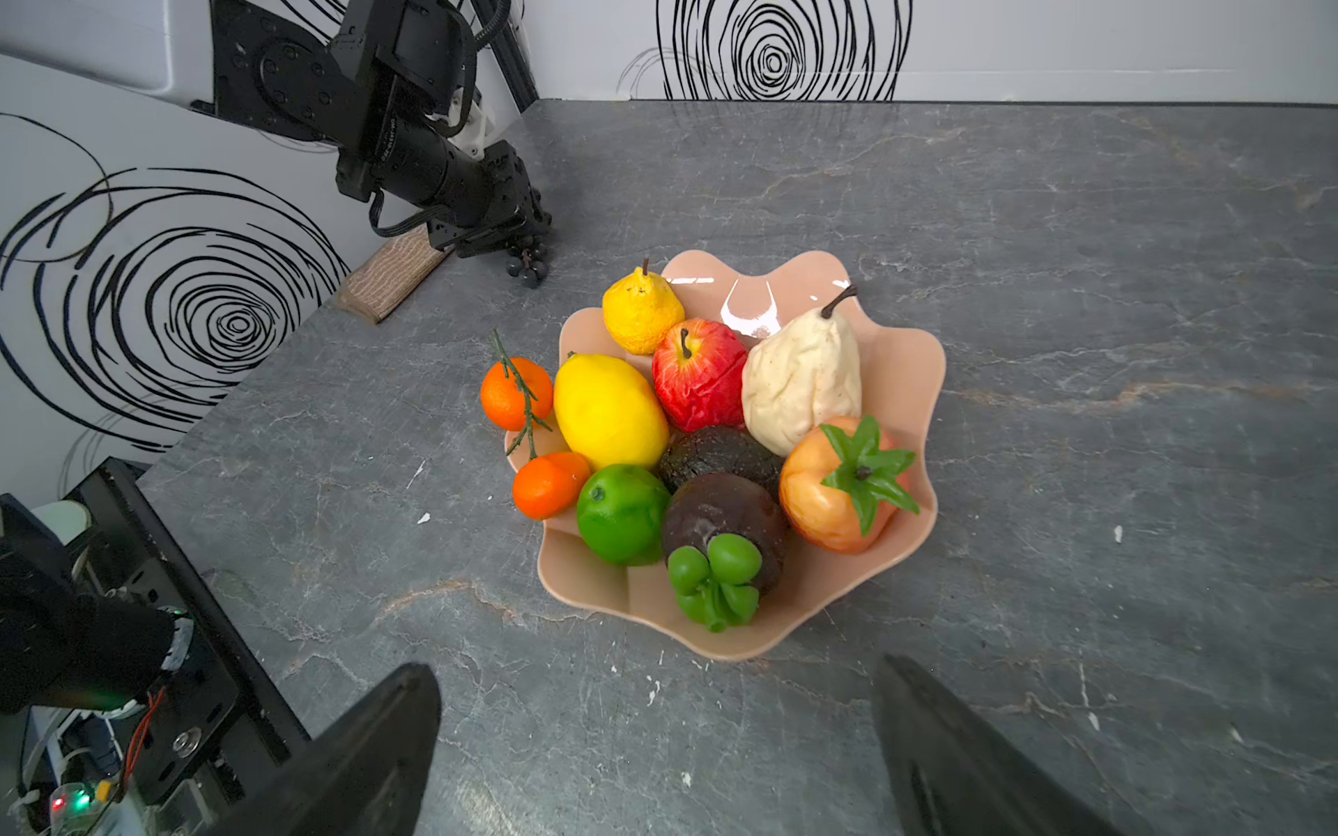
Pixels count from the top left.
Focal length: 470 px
What would the coordinates of the green calyx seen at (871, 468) be in the camera's reference frame (x right, y down, z forward), in centimetres?
Answer:
(9.1, 2.1, 19.6)
Please state where the avocado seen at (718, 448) is relative to the camera as three numbers (x, y, z) in centimetres, using axes x right, y down, z forward.
Answer:
(3.6, 1.8, 26.0)
Please provide the camera-relative position of the big lemon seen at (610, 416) as an (x, y, z) triple in centimetres, using the convention x right, y down, z forward.
Answer:
(-2.5, 0.1, 27.1)
